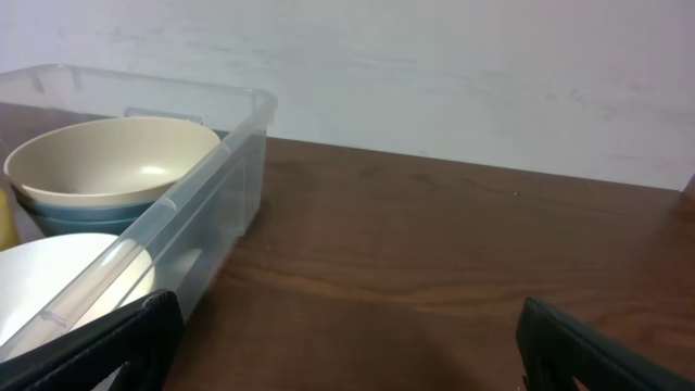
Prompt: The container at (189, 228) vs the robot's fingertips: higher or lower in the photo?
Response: higher

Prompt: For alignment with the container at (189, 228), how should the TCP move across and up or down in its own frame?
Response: left: 10.2 cm and down: 4.4 cm

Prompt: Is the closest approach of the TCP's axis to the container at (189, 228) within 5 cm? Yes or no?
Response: no

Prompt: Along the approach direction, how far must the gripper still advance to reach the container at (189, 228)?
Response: ~12.6 cm

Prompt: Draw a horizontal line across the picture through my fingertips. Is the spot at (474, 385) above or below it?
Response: below

